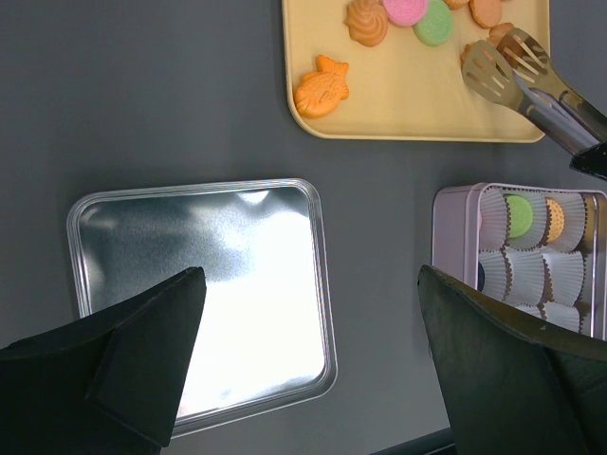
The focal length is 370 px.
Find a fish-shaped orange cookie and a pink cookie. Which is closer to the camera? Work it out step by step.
Fish-shaped orange cookie: at (323, 87), depth ≈ 30.0 cm
Pink cookie: at (405, 13), depth ≈ 33.3 cm
Compare the depths: 30.0 < 33.3
Answer: fish-shaped orange cookie
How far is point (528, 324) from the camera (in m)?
0.086
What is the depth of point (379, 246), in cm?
34.6
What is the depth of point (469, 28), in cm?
37.6
